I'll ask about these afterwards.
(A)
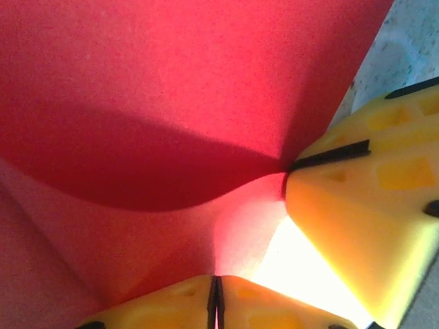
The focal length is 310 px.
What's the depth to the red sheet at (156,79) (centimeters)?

approx. 5.3 centimetres

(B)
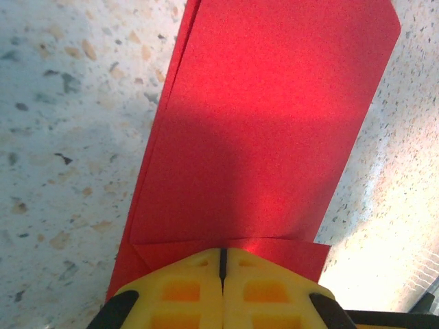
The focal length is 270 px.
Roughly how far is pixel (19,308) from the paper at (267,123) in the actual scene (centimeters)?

approx. 7.9 centimetres

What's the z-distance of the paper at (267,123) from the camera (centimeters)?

approx. 8.5 centimetres

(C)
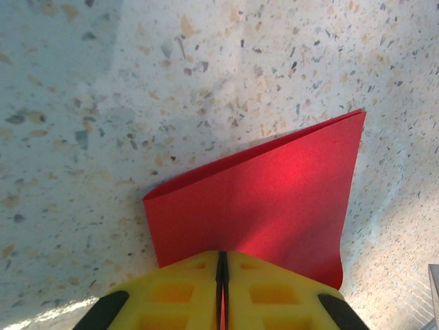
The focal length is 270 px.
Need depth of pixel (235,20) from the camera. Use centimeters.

approx. 6.6 centimetres

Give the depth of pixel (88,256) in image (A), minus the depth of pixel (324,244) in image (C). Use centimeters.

-6.9 centimetres

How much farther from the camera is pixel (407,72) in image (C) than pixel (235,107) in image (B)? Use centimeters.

3.9 centimetres

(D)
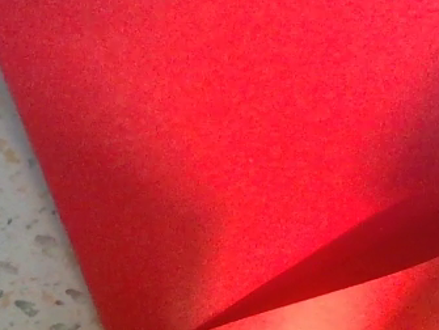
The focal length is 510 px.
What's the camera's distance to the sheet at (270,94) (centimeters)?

approx. 7.4 centimetres

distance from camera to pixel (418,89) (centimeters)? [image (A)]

approx. 9.0 centimetres

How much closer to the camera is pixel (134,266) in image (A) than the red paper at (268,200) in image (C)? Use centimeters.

2.5 centimetres

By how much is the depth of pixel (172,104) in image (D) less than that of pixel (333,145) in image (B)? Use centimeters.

4.5 centimetres

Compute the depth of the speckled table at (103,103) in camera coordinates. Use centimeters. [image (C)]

approx. 5.8 centimetres

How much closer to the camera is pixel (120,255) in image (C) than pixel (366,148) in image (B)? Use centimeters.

6.0 centimetres

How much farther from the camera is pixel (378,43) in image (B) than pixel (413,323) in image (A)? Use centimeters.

3.9 centimetres

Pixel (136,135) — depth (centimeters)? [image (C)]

approx. 6.5 centimetres

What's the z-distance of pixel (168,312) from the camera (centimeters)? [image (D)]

approx. 8.0 centimetres

